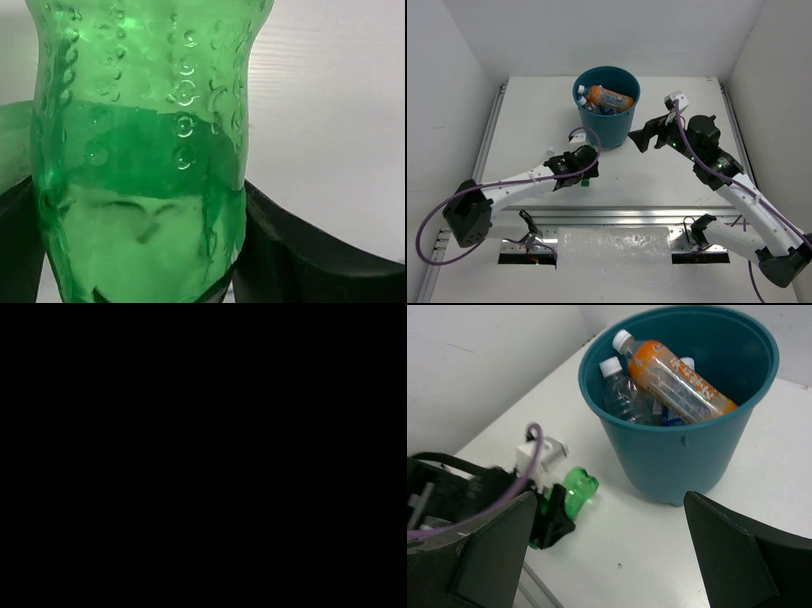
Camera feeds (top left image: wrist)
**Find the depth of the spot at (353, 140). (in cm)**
Looks like 33.9 centimeters.

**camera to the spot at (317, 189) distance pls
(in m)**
Estimated at 0.331 meters.

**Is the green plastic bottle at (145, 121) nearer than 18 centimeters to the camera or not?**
Yes.

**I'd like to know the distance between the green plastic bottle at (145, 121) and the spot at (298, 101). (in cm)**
~24.2 centimeters

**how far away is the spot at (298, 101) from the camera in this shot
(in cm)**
Maybe 31.6 centimeters.

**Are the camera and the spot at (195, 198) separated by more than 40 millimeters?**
Yes.

